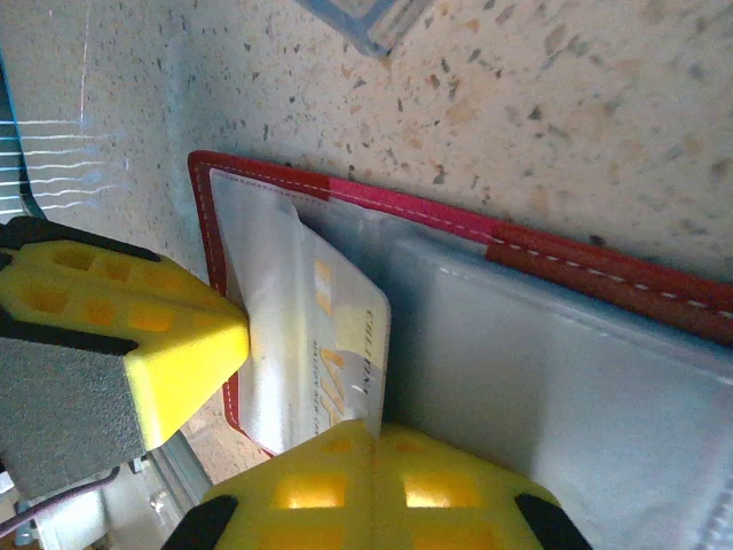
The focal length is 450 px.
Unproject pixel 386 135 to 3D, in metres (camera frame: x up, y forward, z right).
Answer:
(0.028, 0.089, 0.004)

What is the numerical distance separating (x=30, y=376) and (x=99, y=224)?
0.220 metres

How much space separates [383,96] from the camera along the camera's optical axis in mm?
87

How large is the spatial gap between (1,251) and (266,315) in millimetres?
68

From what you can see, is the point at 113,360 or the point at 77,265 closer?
the point at 113,360

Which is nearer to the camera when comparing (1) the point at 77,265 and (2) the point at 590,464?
(2) the point at 590,464

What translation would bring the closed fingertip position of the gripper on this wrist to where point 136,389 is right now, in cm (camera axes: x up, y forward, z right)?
(0.8, 1.5, -5.8)

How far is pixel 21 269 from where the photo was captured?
11.0 centimetres

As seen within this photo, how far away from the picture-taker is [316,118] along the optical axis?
0.103m

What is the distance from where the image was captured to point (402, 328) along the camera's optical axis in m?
0.091

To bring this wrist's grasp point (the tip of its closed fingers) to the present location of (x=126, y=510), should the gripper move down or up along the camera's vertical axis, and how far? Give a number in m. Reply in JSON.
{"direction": "down", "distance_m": 0.221}

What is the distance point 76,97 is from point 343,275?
0.254 metres

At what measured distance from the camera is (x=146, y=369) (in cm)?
10.7

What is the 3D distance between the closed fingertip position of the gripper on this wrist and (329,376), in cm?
2.1

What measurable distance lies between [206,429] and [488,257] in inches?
7.49

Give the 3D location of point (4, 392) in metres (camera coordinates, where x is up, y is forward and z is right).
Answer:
(-0.025, 0.098, -0.081)

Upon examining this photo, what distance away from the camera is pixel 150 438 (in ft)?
0.386

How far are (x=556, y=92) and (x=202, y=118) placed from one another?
0.387ft

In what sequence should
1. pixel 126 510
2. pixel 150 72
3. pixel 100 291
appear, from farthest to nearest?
pixel 126 510, pixel 150 72, pixel 100 291

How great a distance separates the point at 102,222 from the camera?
0.911ft

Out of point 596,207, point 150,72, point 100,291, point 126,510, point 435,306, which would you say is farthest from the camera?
point 126,510

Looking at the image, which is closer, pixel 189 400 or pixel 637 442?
pixel 637 442

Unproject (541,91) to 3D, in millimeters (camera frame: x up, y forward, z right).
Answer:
(27, 64, 25)

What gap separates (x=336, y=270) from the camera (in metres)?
0.095

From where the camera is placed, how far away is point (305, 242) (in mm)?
106

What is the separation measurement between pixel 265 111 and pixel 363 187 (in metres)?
0.043

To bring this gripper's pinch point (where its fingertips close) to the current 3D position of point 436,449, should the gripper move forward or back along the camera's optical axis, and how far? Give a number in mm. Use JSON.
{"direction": "back", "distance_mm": 17}
